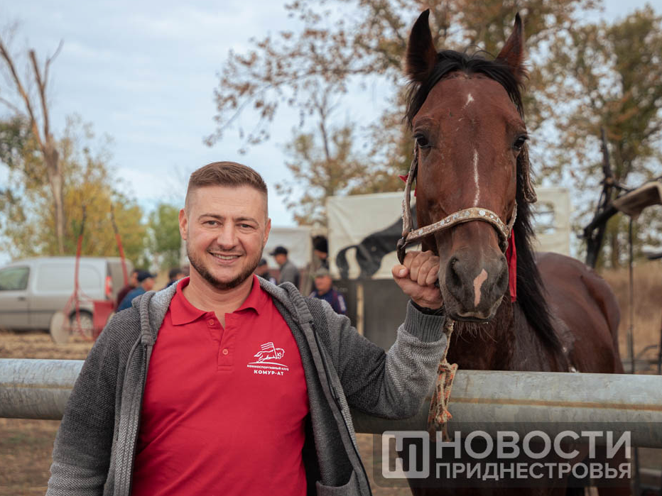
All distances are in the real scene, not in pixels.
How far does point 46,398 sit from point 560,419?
4.51 ft

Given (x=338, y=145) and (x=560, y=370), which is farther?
(x=338, y=145)

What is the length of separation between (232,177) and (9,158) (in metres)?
35.1

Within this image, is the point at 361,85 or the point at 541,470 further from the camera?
the point at 361,85

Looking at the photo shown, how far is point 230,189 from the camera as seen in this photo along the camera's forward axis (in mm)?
1716

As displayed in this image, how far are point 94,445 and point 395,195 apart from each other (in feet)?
32.4

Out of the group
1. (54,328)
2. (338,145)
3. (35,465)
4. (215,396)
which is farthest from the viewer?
(338,145)

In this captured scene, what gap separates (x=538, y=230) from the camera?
10.7 metres

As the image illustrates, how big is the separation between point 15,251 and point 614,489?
1222 inches

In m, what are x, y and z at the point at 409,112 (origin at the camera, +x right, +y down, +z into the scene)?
(0.29, -0.50, 2.35)

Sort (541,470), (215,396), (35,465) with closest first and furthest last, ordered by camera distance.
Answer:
(215,396), (541,470), (35,465)

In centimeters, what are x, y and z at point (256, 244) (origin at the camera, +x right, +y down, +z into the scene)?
(-21, -1, 174)

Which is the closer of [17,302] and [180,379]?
[180,379]

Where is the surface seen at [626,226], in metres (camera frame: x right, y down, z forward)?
(10.24, -0.76, 21.72)

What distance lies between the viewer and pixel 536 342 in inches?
93.9

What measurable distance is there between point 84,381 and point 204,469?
378 mm

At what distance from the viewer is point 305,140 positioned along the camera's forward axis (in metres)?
28.6

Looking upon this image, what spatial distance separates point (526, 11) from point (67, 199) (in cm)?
2118

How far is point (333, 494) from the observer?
64.5 inches

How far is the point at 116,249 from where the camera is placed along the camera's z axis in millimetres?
32220

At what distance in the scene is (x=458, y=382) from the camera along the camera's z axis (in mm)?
1613

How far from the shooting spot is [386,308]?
11.2 meters

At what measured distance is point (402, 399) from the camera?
1.60m
